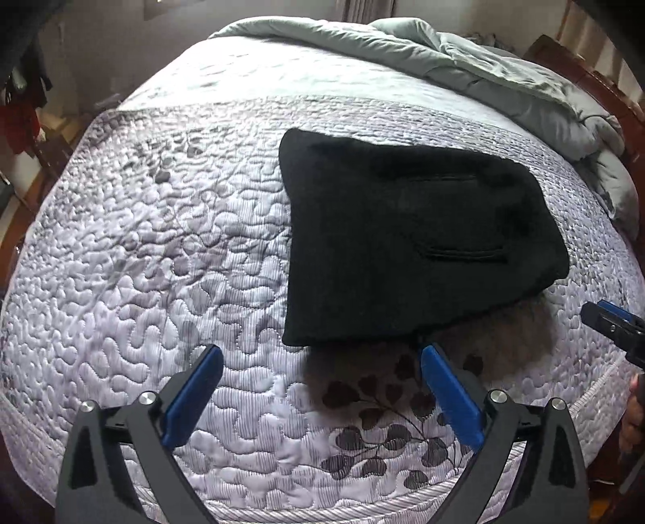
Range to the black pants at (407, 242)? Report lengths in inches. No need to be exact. 7 in
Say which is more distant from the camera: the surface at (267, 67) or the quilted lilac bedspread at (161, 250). the surface at (267, 67)
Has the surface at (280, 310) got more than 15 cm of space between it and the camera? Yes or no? yes
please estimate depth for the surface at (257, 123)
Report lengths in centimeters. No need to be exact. 33 cm
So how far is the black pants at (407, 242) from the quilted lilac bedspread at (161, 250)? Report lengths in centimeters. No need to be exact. 22 cm
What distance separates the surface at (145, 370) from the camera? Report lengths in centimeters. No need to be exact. 15 cm
